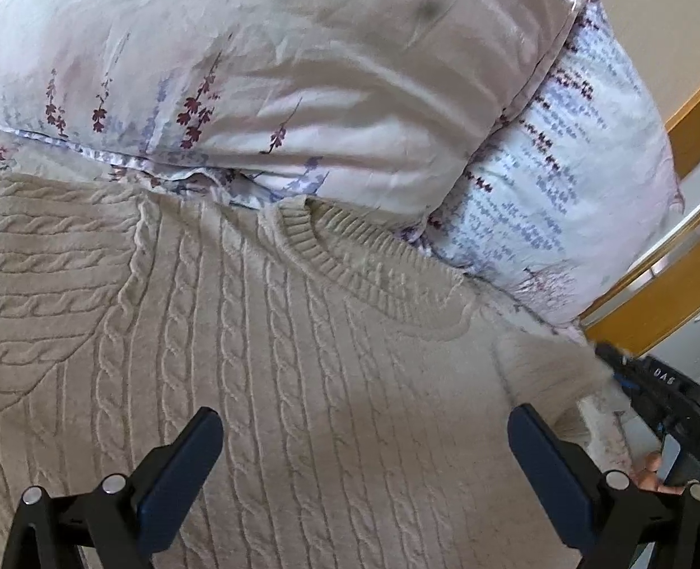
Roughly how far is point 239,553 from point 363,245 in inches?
9.41

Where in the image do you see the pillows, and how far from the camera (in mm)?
(285, 78), 176 mm

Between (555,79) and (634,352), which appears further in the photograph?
(634,352)

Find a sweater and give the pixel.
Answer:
(269, 397)

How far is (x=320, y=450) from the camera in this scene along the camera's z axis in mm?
155

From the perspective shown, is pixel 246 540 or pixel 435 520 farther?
pixel 435 520

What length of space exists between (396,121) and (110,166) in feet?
0.684

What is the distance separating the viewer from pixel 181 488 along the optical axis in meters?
0.070

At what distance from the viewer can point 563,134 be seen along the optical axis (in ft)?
0.969

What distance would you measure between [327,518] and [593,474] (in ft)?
0.393

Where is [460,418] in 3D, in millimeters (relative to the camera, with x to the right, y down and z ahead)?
(81, 98, 230)

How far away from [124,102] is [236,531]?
9.05 inches

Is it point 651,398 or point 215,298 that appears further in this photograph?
point 651,398

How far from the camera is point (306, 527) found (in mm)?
124

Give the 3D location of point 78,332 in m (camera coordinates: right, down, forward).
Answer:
(-0.122, 0.018, 0.117)

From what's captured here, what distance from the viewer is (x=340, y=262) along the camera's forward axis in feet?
0.875

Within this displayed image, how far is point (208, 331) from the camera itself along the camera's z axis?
6.36 inches

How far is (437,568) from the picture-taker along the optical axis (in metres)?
0.137

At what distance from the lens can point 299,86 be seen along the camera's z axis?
183 millimetres
